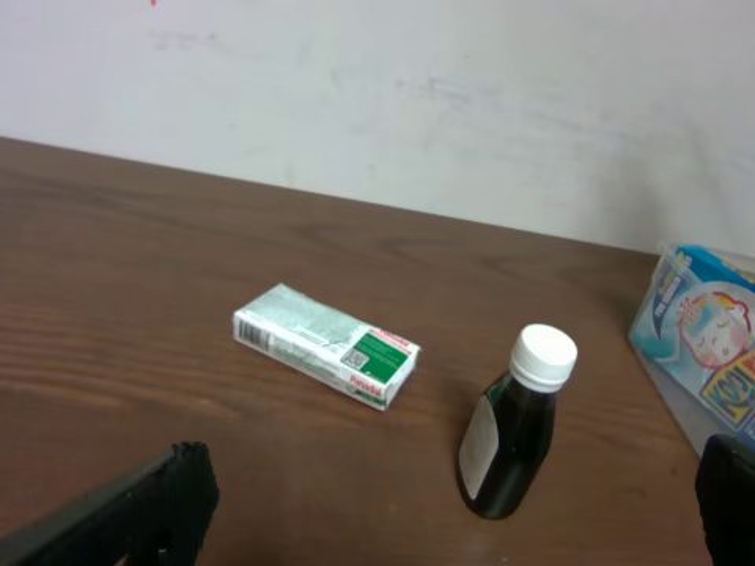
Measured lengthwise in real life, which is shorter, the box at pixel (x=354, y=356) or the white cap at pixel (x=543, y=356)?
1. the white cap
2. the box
1. the white cap
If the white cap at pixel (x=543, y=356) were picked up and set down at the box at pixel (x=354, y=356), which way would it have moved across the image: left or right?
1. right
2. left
2. left
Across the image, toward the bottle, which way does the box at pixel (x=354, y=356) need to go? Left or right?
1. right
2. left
1. right
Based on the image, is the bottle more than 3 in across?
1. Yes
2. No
2. No
